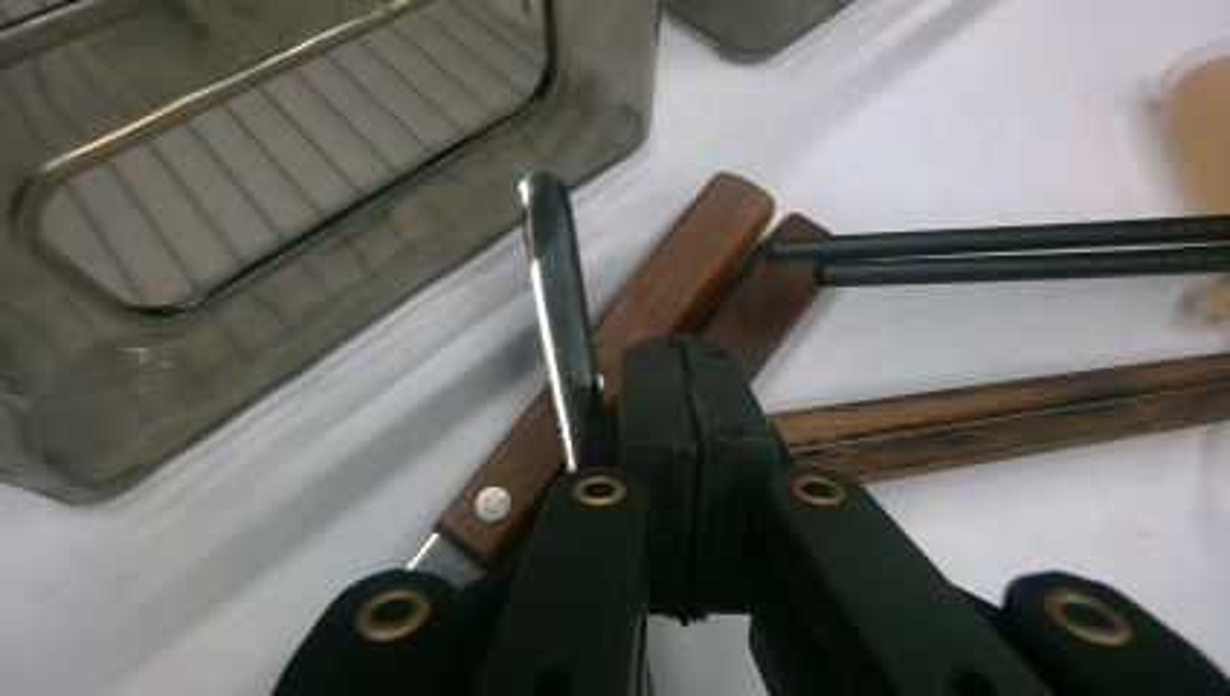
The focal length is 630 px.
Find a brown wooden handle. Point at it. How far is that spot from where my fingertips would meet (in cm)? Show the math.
Where the fingertips would meet: pixel (668, 389), depth ~ 11.4 cm
Brown wooden handle: pixel (903, 436), depth ~ 10.2 cm
Ahead = object depth - fingertip depth = 10.2 - 11.4 = -1.2 cm
Right of the fingertips ~ 3.7 cm
Down from the fingertips ~ 0.7 cm
Total distance = sqrt(ahead**2 + right**2 + down**2) = sqrt((-1.2)**2 + 3.7**2 + 0.7**2) = 4.0 cm
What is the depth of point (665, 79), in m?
0.18
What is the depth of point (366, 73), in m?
0.09
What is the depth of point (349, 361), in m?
0.13
